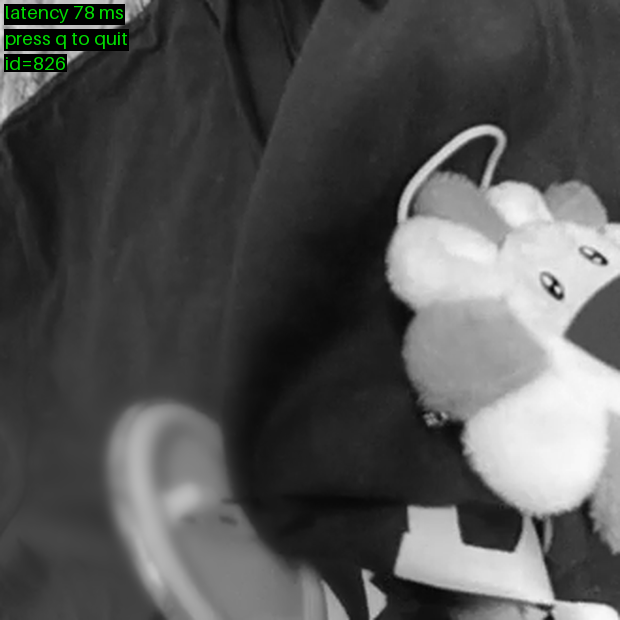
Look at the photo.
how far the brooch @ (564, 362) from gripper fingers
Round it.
2 inches
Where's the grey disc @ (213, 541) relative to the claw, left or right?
left
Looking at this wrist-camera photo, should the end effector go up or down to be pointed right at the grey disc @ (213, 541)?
up
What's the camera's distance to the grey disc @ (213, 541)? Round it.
3 inches
